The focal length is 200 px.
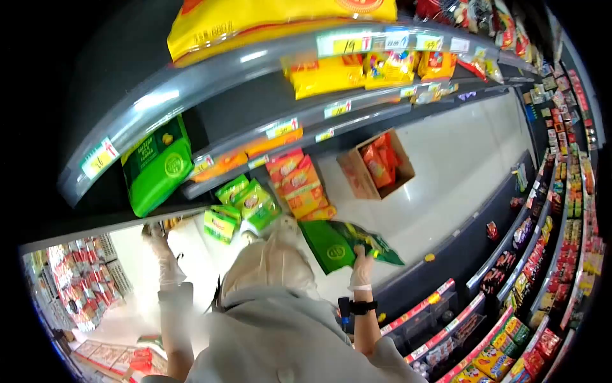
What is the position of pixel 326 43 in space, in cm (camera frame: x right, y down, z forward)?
(1.9, -19.2, 19.8)

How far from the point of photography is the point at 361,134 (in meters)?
1.210

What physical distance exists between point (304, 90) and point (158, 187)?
16.73 inches

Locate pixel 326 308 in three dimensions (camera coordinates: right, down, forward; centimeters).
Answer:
(2.9, 23.3, 34.7)

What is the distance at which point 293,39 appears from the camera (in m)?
0.176

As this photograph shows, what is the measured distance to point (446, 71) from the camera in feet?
1.664

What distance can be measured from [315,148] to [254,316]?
3.453 feet

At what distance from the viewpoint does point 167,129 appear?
1.179 feet

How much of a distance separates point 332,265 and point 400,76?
59.2 centimetres

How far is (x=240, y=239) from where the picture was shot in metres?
1.184

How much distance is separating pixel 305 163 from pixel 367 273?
2.710ft

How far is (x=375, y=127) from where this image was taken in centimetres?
125.4

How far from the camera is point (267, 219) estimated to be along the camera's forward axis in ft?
3.928

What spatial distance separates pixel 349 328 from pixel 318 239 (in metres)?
0.278

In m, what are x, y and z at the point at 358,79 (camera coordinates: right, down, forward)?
(0.126, -0.307, 0.455)

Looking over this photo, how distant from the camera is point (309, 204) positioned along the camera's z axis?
1195 mm

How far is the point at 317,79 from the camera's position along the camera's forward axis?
0.435m

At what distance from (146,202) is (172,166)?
128mm
